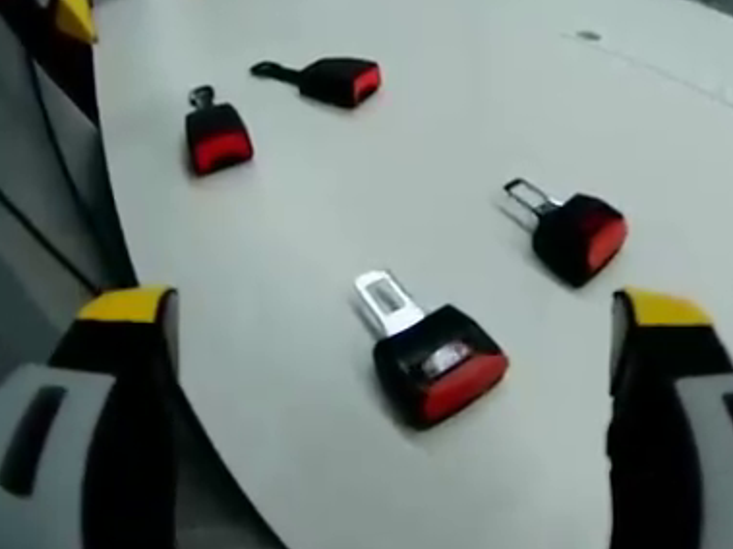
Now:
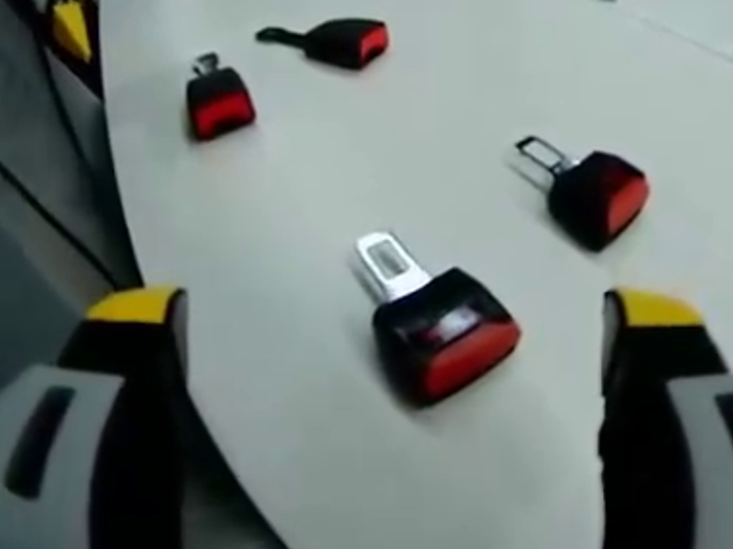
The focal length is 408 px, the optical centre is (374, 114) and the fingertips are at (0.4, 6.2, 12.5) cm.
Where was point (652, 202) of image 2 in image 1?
[629, 242]
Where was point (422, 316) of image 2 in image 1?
[418, 348]
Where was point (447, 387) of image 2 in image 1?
[443, 413]
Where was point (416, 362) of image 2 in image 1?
[415, 390]
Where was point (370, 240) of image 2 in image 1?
[368, 279]
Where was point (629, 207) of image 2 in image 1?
[608, 247]
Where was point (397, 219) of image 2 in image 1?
[391, 258]
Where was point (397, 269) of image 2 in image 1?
[394, 306]
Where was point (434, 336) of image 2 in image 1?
[430, 367]
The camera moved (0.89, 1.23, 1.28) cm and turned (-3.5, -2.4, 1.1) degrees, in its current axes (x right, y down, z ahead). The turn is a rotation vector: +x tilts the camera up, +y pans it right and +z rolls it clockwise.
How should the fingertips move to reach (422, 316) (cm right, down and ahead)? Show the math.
Match in image 1: (418, 348)
Lens distortion: too large to triangulate
Depth by eye: about 14.7 cm
Right of the camera: about 1.9 cm
Down from the camera: about 8.0 cm
Offset = (right, down, depth) - fingertips = (1.9, 8.0, 14.7) - (0.4, 6.2, 12.5) = (1.5, 1.8, 2.2) cm
Between the fingers? no
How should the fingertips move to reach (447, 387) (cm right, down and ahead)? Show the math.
Match in image 1: (443, 413)
Lens distortion: too large to triangulate
Depth by eye: about 13.1 cm
Right of the camera: about 2.8 cm
Down from the camera: about 10.6 cm
Offset = (right, down, depth) - fingertips = (2.8, 10.6, 13.1) - (0.4, 6.2, 12.5) = (2.4, 4.4, 0.6) cm
Between the fingers? no
